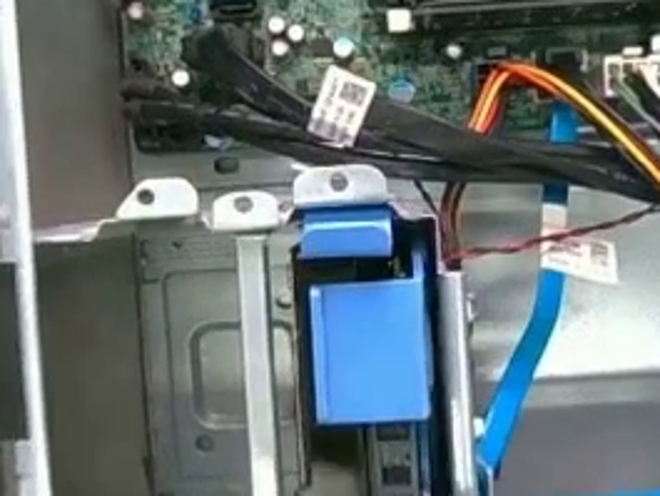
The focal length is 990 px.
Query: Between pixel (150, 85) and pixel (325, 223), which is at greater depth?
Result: Pixel (150, 85).
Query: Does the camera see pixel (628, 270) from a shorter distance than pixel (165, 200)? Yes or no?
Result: No.
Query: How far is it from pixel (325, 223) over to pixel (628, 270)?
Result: 18.9 centimetres.
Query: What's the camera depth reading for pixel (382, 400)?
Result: 18.5 centimetres.
